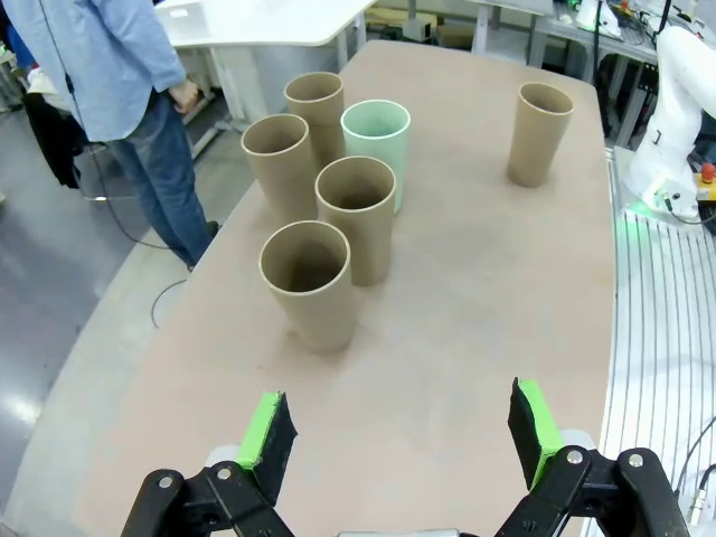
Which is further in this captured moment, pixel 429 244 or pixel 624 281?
pixel 624 281

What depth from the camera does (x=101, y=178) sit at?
2.027m

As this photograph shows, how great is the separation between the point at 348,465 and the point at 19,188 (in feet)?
11.103

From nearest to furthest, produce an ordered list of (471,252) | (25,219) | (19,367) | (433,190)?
(471,252) → (433,190) → (19,367) → (25,219)

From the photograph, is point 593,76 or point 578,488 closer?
point 578,488

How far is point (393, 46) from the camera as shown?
0.942 meters

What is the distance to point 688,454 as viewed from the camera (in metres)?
0.476

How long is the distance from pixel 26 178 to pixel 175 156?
243.8cm

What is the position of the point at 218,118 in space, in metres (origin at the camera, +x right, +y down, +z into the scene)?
(-0.911, -1.022, 2.401)

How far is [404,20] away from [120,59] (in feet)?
8.902

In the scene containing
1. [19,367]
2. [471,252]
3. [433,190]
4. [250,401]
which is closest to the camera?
[250,401]

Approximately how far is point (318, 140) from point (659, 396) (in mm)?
720

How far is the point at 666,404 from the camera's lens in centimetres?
53.6

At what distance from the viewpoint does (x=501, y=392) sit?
0.454 meters

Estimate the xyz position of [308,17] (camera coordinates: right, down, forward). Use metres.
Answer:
(-0.168, -0.854, 1.151)

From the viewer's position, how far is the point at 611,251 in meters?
0.554

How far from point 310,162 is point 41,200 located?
274.2 cm

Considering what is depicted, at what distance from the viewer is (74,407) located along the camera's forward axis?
54.91 inches

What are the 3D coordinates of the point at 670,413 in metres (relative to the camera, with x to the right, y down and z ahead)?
(0.541, 0.240, 0.525)

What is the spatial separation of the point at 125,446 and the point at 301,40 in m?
1.088

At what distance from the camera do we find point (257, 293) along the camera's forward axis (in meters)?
0.554

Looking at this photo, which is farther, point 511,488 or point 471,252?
point 471,252

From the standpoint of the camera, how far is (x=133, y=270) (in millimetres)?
1800
